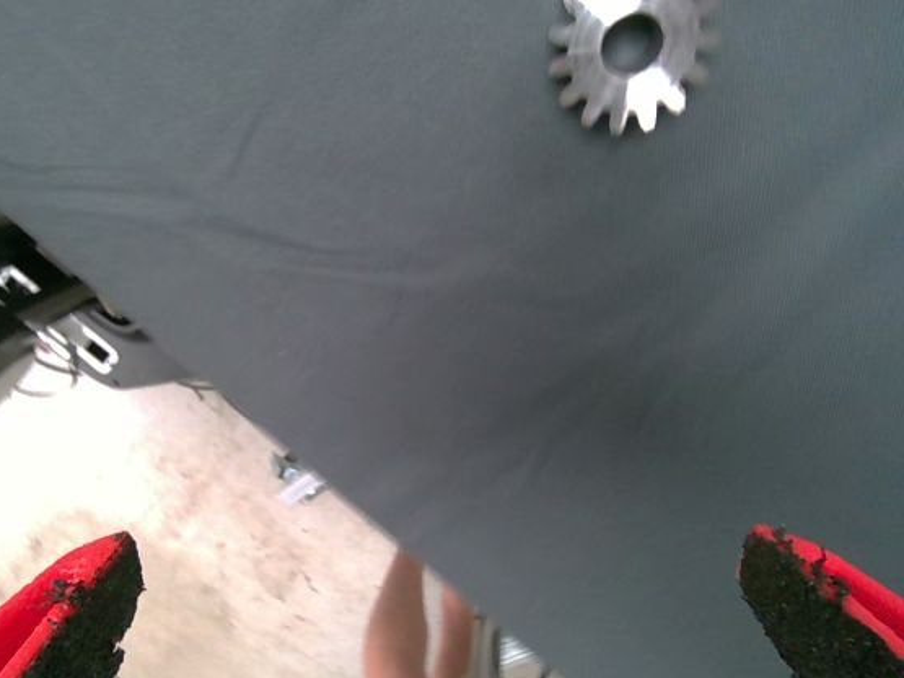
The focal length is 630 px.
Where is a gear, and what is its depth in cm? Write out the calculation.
Location: (608, 90)
Edges: (551, 67), (704, 67)
Size in the image = 704 − 551 = 153 px
Physical size ≈ 3.8 cm
Depth = focal length × physical size ÷ size in the image = 630 × 3.8 ÷ 153 = 15.6 cm
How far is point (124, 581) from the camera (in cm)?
9.0
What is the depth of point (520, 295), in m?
0.225
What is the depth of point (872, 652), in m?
0.071
